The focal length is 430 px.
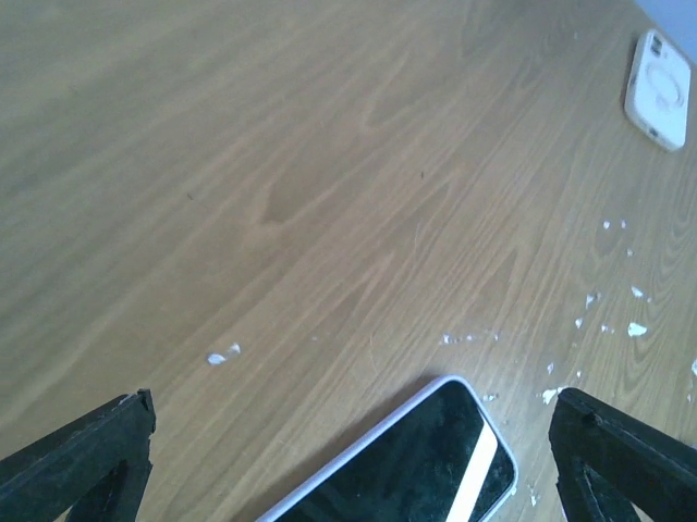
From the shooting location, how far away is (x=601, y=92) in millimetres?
431

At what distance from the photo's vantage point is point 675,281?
38.0 cm

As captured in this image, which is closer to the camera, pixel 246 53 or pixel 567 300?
pixel 246 53

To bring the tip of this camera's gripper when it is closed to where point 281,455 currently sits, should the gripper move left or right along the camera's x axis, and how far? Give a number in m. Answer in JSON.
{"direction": "left", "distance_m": 0.034}

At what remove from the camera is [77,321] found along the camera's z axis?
7.79 inches

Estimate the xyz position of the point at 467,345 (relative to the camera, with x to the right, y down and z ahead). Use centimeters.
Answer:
(7.8, 5.1, 27.5)

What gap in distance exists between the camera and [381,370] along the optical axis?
247 millimetres

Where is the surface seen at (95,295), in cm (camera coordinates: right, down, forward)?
(-12.1, 1.4, 20.4)

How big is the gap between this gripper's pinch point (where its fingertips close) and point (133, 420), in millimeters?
46

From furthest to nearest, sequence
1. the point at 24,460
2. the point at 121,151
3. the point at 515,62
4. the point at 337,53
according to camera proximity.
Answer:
the point at 515,62
the point at 337,53
the point at 121,151
the point at 24,460

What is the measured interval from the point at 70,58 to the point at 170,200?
0.325ft

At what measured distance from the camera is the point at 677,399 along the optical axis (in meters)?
0.334

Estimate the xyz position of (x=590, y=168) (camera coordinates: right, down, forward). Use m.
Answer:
(0.221, -0.089, 0.384)

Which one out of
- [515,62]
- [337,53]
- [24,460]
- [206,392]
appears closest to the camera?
[24,460]

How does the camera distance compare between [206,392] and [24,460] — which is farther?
[206,392]

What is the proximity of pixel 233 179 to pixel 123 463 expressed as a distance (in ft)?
0.620

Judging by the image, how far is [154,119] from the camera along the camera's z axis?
0.242 metres

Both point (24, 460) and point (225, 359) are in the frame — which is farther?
point (225, 359)

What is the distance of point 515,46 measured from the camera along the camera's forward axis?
0.399m

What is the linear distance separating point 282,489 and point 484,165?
0.264 m

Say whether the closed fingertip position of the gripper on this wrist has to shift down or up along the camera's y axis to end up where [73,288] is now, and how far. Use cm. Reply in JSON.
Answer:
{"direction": "up", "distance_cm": 2.3}

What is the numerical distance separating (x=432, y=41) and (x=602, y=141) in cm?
19.2

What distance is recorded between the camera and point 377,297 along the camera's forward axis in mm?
261

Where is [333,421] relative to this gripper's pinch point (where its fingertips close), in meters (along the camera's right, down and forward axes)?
(-0.008, 0.049, 0.133)

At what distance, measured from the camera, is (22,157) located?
21.0 centimetres

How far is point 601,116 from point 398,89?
233mm

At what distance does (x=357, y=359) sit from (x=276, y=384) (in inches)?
1.92
